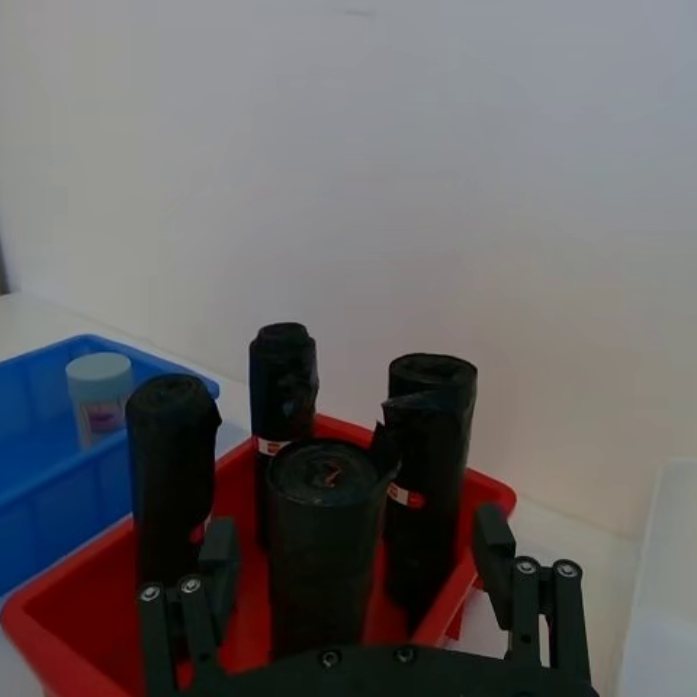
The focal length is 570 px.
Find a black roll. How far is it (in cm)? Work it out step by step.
Pixel: (172, 413)
Edges: (132, 482), (214, 476)
Size in the image = √((214 - 132)² + (482 - 476)²) = 82 px
Physical size ≈ 3.8 cm
Depth = focal length · physical size / size in the image = 570 · 3.8 / 82 = 26.4 cm
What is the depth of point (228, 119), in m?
0.518
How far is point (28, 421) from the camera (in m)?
0.508
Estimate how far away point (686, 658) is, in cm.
33.4
